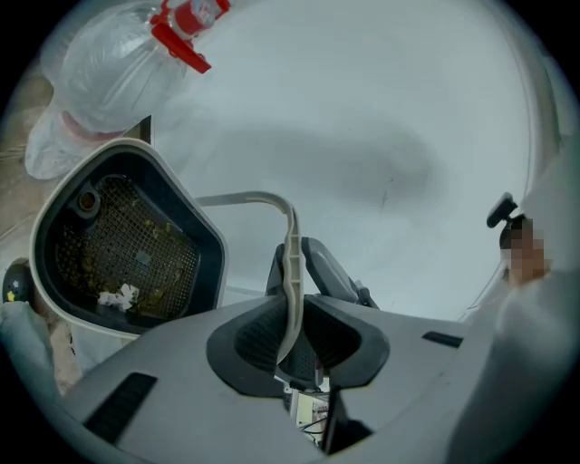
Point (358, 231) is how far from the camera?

14.8 in

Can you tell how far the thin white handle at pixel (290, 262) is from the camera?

4.4 in

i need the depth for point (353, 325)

2.4 in

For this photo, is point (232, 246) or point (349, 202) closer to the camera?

point (349, 202)

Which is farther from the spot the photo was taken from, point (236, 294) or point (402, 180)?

point (236, 294)

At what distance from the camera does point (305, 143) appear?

12.0 in

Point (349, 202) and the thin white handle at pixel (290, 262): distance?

11.8 in

